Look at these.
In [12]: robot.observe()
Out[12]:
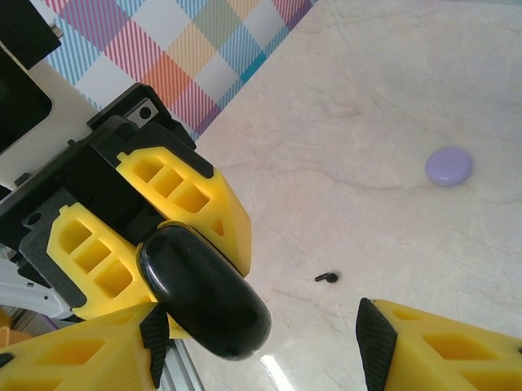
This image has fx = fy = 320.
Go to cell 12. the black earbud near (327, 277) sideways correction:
3.5 inches right.
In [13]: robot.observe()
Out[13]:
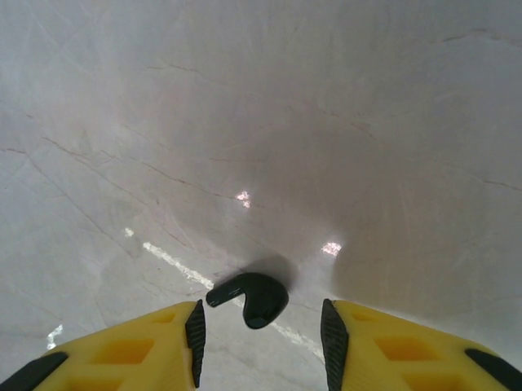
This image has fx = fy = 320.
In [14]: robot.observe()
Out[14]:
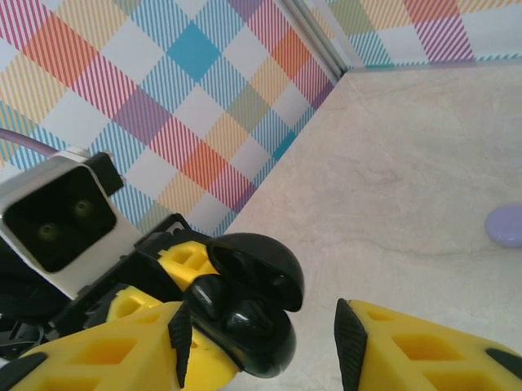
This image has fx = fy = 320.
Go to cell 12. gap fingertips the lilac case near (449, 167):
14.9 inches.
